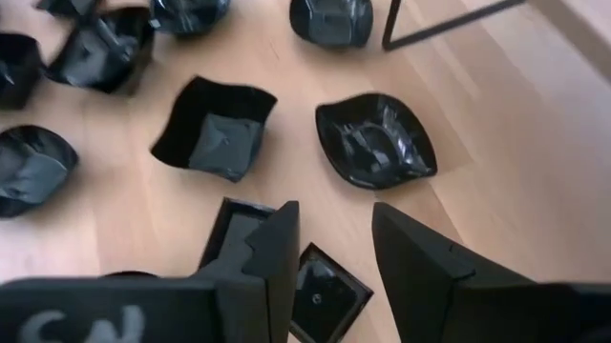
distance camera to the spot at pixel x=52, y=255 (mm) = 260
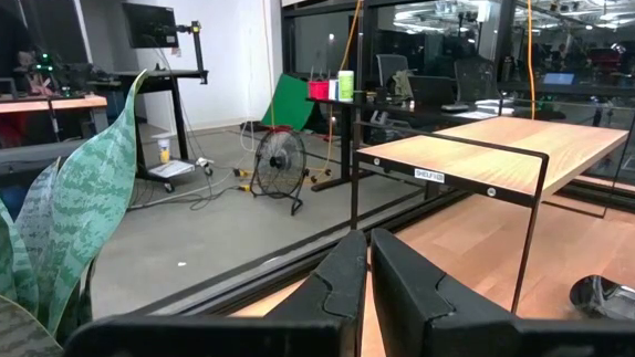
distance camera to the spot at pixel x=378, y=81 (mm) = 3315
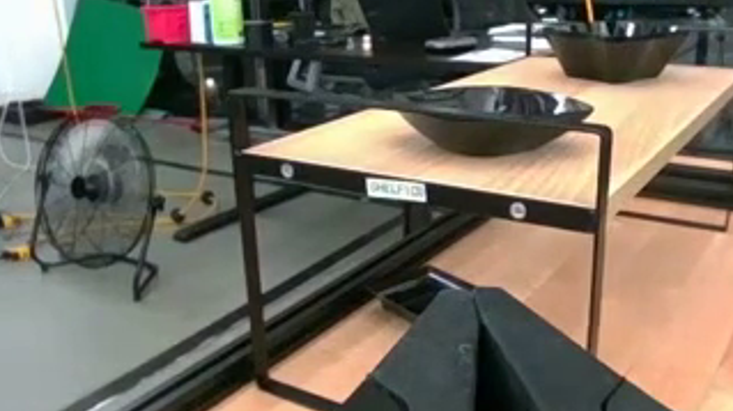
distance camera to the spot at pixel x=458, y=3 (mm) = 3281
